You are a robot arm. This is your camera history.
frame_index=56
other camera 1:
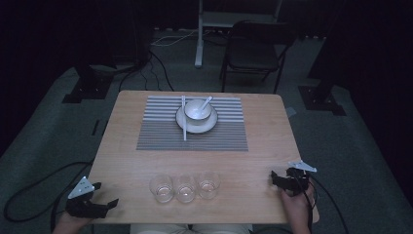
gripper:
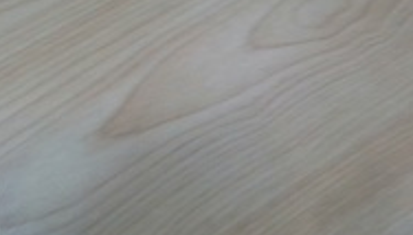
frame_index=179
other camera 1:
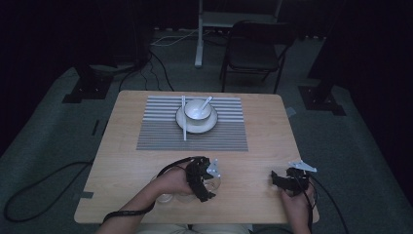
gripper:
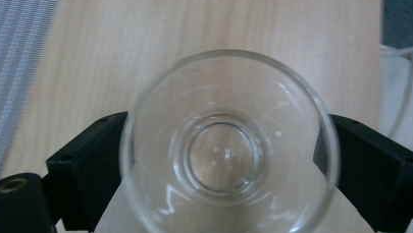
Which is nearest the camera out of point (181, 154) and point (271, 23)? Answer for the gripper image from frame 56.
Going with point (181, 154).

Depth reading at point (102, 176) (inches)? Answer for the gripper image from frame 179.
Roughly 3.0 in from the viewpoint.

